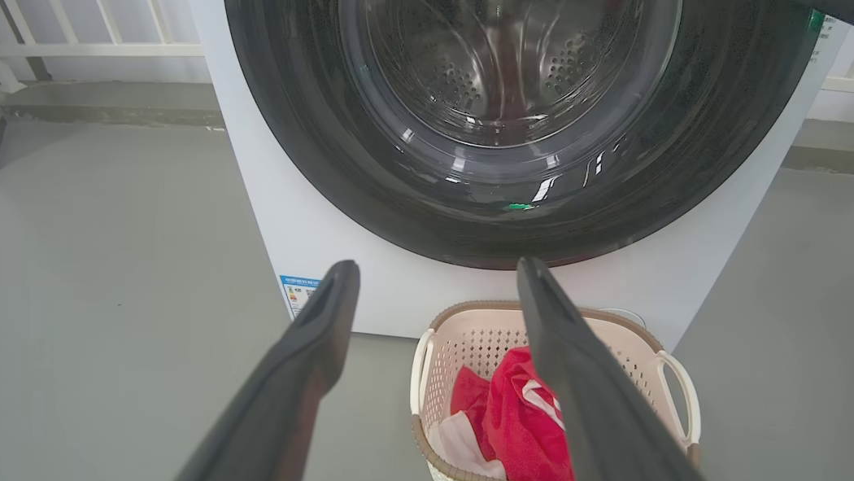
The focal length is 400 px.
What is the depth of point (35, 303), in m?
0.754
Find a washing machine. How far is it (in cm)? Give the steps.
Pixel: (515, 89)
Endpoints: (229, 135), (794, 135)
Span in the image = 794 - 229 = 565 px
Real span: about 60.7 cm
Depth = focal length * real span / span in the image = 400 * 60.7 / 565 = 43.0 cm
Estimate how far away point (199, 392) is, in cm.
60.6
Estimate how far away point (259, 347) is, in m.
0.659
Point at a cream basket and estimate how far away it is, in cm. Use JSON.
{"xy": [475, 331], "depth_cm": 57.4}
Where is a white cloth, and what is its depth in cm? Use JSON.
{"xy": [454, 435], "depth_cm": 51.2}
